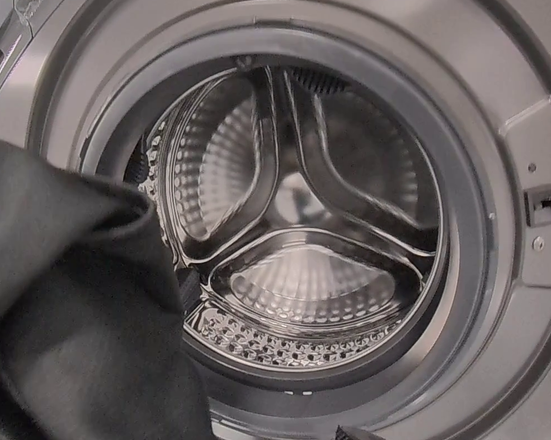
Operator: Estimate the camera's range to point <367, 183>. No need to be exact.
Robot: 0.44 metres.
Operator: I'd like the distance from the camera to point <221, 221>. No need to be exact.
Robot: The camera is 0.52 metres from point <221, 221>.
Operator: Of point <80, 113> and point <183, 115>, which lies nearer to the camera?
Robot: Point <80, 113>, it seems.
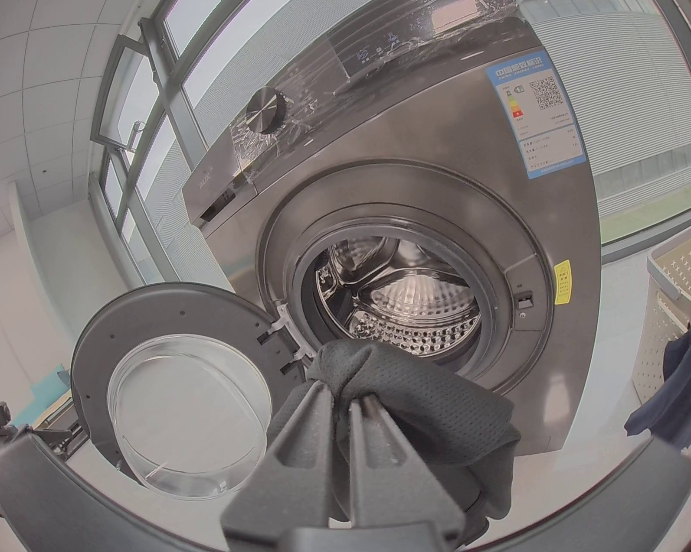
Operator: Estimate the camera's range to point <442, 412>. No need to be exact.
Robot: 0.07 metres.
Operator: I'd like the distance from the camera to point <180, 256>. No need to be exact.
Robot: The camera is 1.95 metres from point <180, 256>.
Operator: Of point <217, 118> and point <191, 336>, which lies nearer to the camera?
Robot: Point <191, 336>, it seems.
